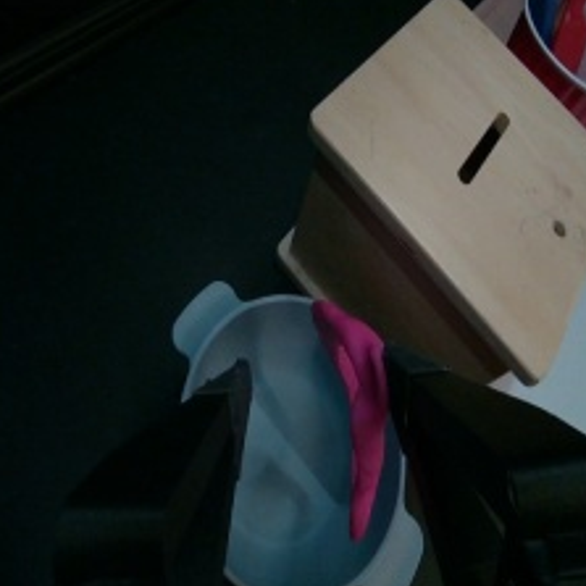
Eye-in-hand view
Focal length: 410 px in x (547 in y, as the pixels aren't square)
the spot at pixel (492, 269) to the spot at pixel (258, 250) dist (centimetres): 16.0
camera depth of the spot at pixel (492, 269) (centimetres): 19.6
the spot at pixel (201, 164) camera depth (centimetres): 31.2
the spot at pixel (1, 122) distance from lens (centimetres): 29.0
